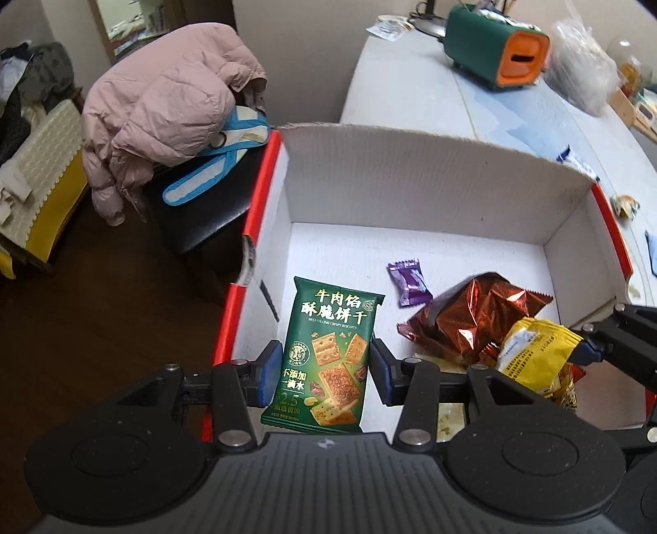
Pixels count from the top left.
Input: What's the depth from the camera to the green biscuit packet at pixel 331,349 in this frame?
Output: Estimated at 15.0 cm.
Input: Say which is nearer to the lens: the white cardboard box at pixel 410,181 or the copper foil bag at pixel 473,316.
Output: I'd say the copper foil bag.
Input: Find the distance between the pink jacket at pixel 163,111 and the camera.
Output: Roughly 57.0 cm.
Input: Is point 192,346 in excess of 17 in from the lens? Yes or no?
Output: Yes.
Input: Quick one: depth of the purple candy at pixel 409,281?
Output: About 24.6 cm.
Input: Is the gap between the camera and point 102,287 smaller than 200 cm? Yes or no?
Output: Yes.
